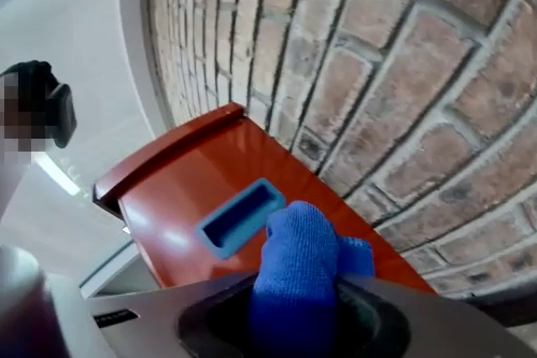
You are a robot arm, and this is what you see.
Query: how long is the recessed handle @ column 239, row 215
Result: Around 8.0 centimeters long.
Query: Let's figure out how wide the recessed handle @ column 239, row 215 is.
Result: roughly 3.6 centimeters
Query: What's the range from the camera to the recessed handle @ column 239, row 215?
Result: About 13.6 centimeters from the camera.
